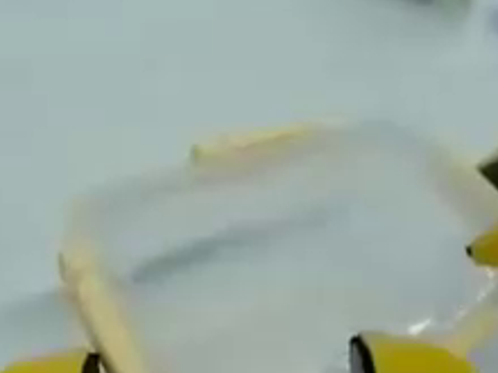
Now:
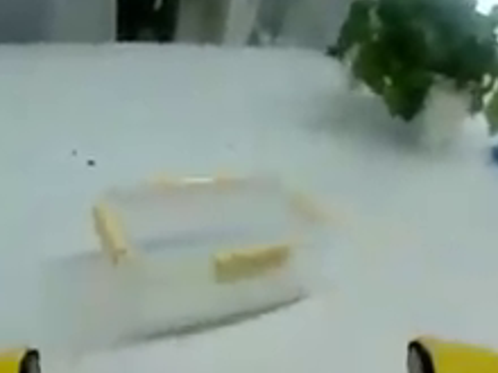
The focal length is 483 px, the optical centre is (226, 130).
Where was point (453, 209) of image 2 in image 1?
[480, 79]
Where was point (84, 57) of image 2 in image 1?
out of view
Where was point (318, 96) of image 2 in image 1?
out of view
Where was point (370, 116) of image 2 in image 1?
out of view
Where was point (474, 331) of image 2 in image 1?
out of view
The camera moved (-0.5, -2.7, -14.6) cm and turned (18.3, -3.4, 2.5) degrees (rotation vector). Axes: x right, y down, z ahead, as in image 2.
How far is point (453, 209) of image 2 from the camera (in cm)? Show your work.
Same point in image 1: (480, 79)
Lens distortion: too large to triangulate
Depth by eye: about 58.7 cm
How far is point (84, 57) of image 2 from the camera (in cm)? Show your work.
Same point in image 1: out of view, so can't triangulate
Depth by eye: about 99.7 cm
